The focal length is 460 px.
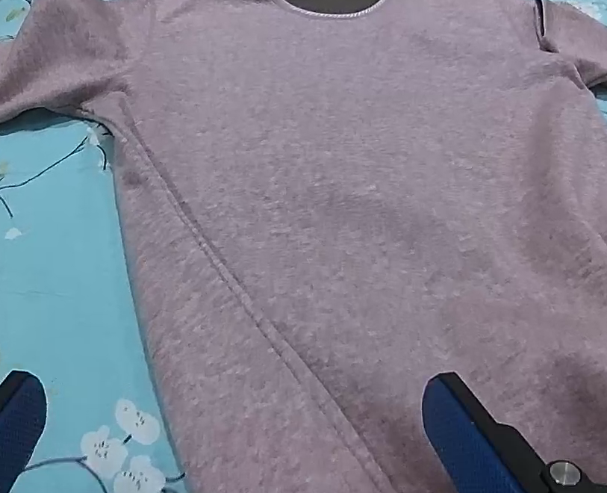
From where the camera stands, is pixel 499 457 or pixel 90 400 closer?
pixel 499 457

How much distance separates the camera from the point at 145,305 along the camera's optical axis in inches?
9.31

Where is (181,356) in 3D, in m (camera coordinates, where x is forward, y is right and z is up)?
(0.212, -0.058, -0.053)

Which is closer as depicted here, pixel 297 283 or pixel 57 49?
pixel 297 283

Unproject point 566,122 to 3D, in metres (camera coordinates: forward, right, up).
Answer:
(0.340, 0.229, 0.103)

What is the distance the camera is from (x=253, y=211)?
0.27 meters

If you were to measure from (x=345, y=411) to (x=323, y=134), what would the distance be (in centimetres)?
18.8

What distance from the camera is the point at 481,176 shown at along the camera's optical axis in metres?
0.30

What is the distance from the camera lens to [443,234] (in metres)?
0.26

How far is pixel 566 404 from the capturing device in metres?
0.21

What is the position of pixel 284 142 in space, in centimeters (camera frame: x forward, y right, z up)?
(31.1, -1.2, 7.1)

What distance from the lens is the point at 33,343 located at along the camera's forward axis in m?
0.23

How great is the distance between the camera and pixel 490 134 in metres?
0.34

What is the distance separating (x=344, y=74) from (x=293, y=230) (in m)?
0.18

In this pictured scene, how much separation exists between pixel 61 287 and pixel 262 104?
19.6 cm

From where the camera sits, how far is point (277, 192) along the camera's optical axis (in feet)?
0.91

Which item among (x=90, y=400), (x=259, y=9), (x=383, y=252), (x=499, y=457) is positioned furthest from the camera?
(x=259, y=9)

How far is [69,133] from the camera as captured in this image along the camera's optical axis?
345mm

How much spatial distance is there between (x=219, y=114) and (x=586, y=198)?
0.921 feet

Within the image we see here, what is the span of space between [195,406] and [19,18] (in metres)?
0.53

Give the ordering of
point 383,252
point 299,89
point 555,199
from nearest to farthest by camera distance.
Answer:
point 383,252 → point 555,199 → point 299,89

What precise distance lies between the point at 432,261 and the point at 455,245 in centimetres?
1.9

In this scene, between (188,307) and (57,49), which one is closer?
(188,307)
